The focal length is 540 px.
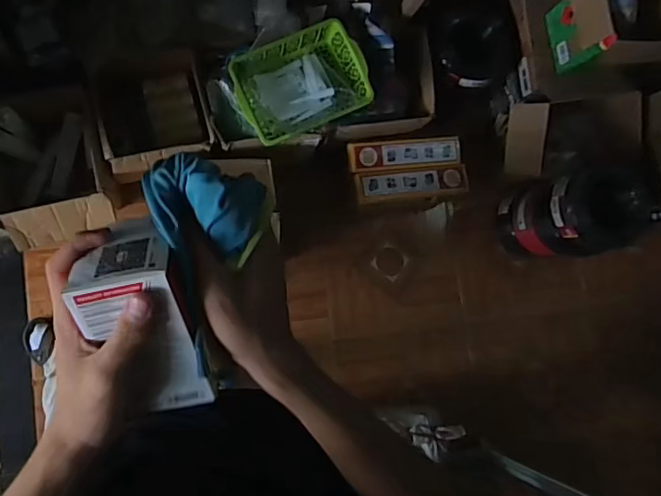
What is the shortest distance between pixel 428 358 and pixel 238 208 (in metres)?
1.302

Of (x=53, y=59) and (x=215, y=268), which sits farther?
(x=53, y=59)

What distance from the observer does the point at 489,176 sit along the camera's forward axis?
5.435ft

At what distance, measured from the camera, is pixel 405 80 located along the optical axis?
143.4cm

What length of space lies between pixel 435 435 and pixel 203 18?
3.879ft

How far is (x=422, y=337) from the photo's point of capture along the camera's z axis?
1.562 m

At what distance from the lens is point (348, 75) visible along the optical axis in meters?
1.269

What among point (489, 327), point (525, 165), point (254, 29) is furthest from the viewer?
point (489, 327)

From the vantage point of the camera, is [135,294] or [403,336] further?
[403,336]

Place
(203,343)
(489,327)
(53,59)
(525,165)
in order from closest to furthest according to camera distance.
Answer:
(203,343) → (53,59) → (525,165) → (489,327)

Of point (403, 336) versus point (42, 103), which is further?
point (403, 336)

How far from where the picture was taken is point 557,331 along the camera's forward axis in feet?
5.176

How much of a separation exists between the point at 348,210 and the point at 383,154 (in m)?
0.171

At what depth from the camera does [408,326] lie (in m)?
1.559

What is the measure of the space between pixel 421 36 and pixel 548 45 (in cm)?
34.9

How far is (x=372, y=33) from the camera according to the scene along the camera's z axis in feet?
4.335

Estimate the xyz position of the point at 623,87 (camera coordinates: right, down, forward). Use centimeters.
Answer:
(70.7, -39.6, 141.8)

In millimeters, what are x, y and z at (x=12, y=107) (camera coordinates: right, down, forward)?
(-717, -317, 1121)

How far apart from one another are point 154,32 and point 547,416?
1.486 meters

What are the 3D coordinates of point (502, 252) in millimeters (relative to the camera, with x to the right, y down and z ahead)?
(510, 11, 1706)

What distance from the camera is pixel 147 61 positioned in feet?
3.936

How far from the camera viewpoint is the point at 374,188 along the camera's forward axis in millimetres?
1376

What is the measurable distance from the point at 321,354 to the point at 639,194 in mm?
890
